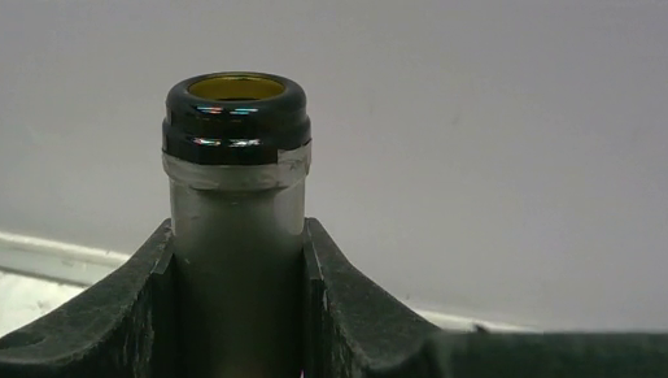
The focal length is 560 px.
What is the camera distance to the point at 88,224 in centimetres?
43.3

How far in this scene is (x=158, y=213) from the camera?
0.409 metres

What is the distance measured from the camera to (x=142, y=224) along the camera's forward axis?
16.56 inches

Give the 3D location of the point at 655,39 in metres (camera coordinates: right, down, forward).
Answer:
(0.143, -0.067, 0.266)

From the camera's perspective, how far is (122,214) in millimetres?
417

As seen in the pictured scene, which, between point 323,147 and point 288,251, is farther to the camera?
point 323,147

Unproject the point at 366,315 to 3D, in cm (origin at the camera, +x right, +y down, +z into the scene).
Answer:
(0.4, 1.8, 8.5)

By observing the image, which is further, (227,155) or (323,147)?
(323,147)

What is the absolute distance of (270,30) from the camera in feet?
0.957

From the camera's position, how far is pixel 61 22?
30.9 centimetres

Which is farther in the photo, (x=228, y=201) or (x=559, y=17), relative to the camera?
(x=559, y=17)

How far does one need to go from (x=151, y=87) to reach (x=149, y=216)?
119mm

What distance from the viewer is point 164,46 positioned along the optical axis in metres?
0.309

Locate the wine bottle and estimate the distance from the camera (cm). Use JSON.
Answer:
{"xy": [238, 182], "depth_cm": 10.1}

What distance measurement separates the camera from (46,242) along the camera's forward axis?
1.504 ft

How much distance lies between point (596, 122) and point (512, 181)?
0.054m

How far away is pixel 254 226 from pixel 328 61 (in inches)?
8.21

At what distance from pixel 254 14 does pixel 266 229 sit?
20.8 cm
